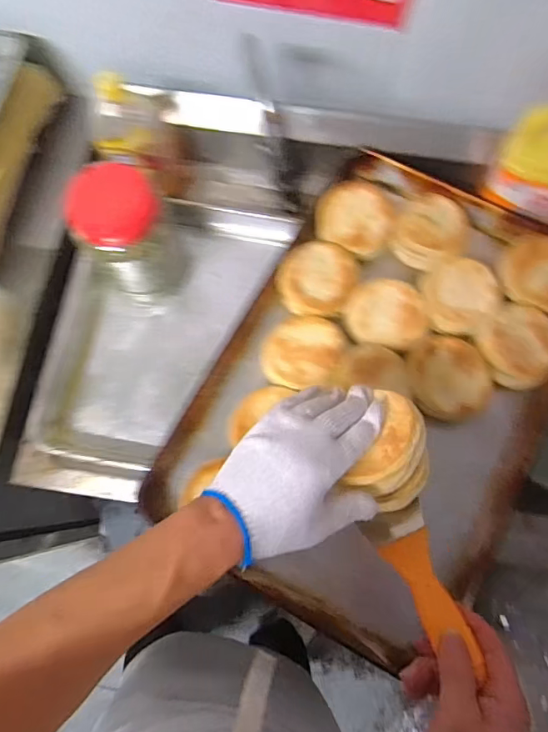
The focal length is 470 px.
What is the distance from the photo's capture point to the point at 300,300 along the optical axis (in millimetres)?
646

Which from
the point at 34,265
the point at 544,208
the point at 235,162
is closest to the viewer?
the point at 544,208

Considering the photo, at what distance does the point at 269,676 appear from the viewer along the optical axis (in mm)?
543

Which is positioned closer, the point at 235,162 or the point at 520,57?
the point at 520,57

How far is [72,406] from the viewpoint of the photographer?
27.12 inches

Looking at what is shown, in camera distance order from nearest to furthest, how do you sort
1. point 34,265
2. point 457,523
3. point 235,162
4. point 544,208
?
point 457,523 → point 544,208 → point 34,265 → point 235,162

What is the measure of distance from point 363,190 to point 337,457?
43.6 cm

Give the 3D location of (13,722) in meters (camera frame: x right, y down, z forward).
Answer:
(-0.164, 0.225, 0.295)

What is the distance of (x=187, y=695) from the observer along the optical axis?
0.697m

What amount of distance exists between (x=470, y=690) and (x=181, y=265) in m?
0.620

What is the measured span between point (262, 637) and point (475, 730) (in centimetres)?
107.3

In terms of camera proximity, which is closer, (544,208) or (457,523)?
(457,523)

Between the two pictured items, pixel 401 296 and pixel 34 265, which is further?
pixel 34 265

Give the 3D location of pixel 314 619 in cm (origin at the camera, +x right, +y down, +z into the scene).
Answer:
(4.8, 30.0, 55.6)

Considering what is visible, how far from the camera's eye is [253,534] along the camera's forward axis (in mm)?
361

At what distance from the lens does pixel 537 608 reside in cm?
137.8

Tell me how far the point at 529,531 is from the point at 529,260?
0.374 meters

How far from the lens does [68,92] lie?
79.0 cm

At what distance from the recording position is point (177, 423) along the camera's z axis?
1.984ft

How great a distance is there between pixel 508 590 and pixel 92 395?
142.2 centimetres

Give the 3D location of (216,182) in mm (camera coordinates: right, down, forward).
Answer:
(-102, -328, 836)

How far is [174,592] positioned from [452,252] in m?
0.559

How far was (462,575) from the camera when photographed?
1.846 ft
